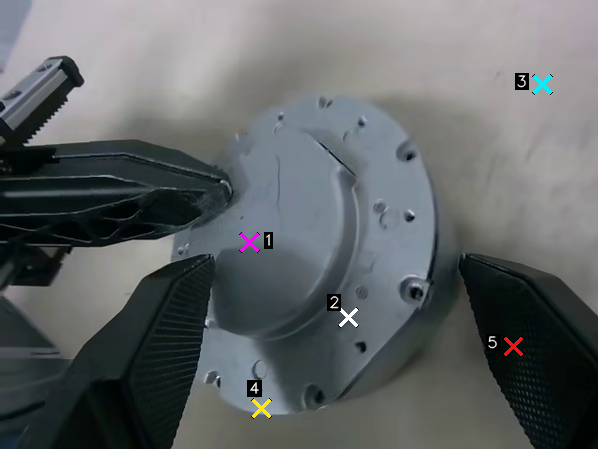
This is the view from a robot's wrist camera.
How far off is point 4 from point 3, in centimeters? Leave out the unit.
12.4
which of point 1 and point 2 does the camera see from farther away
point 1
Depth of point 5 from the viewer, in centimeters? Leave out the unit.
7.4
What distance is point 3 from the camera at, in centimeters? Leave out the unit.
11.1
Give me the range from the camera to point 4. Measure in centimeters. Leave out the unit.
9.2
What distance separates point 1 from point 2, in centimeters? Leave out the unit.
3.7
